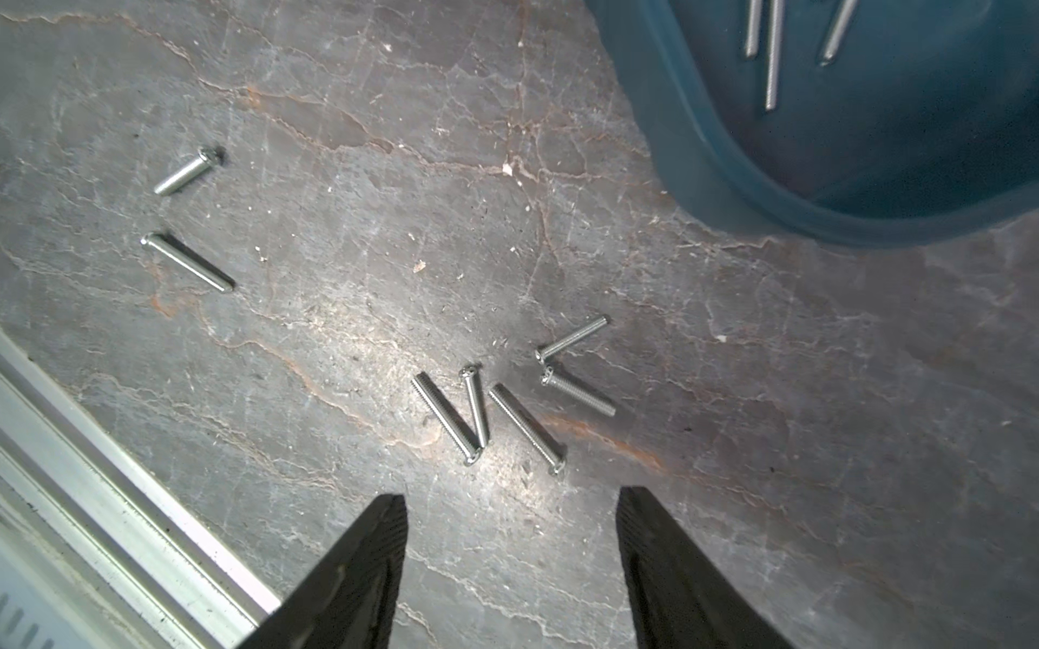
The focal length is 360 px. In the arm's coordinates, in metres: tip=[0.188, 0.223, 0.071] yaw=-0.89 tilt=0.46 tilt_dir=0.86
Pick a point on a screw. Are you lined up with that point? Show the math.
Screw: at (503, 397)
Going straight down, the gripper lands at: (526, 439)
Gap right in the image ~ -0.011 m
Gap up in the image ~ 0.017 m
Image right, in the arm's axes = (cos(yaw), sin(yaw)) = (cos(-0.89), sin(-0.89)) = (0.629, -0.777)
Image up, in the arm's axes = (-sin(yaw), cos(yaw)) = (0.777, 0.629)
Move = gap right * image right + gap up * image up = -0.011 * (0.629, -0.777) + 0.017 * (0.777, 0.629) = (0.006, 0.019) m
Target = tip + move = (0.188, 0.223) + (0.006, 0.019) = (0.194, 0.242) m
Length of the move = sqrt(0.006**2 + 0.019**2) = 0.01992 m
Lined up (within 0.02 m)? 0.01992 < 0.02, so yes
